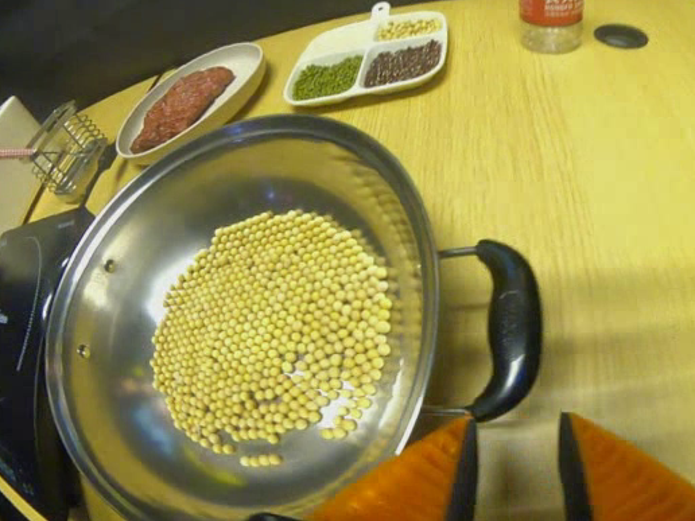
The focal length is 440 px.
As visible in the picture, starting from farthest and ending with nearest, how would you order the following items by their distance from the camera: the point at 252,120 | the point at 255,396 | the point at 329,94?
the point at 329,94 → the point at 252,120 → the point at 255,396

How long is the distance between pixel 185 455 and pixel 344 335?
0.137m

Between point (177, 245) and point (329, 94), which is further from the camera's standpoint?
point (329, 94)

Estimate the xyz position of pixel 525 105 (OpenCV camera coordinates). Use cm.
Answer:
(13.0, -13.8, 29.4)

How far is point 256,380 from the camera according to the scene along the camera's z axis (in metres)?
0.245

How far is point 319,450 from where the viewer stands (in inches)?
8.22

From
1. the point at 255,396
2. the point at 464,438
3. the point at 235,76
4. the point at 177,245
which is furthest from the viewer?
the point at 235,76

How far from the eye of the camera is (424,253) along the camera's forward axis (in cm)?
16.8

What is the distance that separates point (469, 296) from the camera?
0.749ft

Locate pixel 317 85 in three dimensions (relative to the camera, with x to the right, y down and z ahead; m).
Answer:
(-0.041, -0.188, 0.394)

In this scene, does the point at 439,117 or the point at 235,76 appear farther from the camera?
the point at 235,76

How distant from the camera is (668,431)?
0.147 meters

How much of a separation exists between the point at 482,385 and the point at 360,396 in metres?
0.064

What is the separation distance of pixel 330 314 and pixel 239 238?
0.101 m

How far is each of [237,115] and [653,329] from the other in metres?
0.443

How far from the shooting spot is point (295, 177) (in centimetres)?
27.9

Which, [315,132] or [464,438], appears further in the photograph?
[315,132]

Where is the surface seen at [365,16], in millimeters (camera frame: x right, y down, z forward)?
(-5, -347, 479)

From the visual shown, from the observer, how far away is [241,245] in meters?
0.302

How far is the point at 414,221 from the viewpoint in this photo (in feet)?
0.589

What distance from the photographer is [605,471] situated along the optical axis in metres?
0.088

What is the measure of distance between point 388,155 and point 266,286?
5.09 inches

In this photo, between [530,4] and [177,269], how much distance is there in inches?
14.65
